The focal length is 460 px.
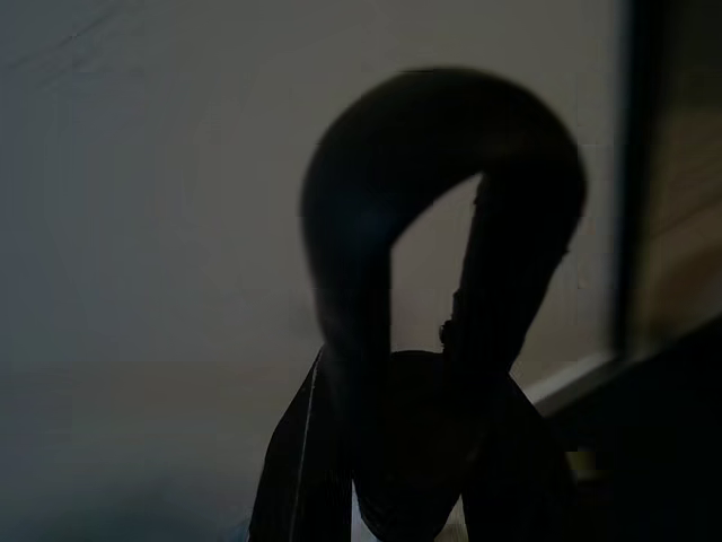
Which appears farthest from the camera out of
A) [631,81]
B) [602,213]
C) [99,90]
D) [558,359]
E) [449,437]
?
[558,359]

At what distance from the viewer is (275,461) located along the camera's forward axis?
0.07 metres

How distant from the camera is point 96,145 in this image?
239 millimetres

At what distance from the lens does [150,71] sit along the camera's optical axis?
22.6 cm

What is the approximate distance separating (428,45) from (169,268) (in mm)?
215

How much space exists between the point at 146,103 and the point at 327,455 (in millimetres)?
228

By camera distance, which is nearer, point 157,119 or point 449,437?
point 449,437

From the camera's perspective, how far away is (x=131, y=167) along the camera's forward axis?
25.3 centimetres

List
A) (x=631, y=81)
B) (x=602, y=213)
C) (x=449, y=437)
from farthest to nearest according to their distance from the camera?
(x=602, y=213), (x=631, y=81), (x=449, y=437)

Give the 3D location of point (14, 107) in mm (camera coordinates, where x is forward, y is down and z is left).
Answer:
(217, -77, 169)

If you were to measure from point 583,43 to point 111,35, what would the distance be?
28.0cm

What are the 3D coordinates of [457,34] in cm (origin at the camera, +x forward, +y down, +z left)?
(26.4, -13.7, -5.6)

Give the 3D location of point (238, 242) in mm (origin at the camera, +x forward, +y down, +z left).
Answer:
(306, -17, 83)

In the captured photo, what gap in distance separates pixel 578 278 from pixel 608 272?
0.04 m

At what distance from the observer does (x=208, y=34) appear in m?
0.22

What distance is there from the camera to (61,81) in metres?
0.22

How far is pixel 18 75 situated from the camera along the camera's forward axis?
0.21 metres

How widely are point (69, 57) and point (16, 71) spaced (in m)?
0.02

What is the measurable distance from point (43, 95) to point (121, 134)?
0.04 meters

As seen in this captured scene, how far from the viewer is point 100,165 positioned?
9.71 inches

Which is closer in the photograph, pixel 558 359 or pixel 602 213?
pixel 602 213

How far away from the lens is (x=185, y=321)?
33.4cm

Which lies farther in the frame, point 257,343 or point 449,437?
point 257,343
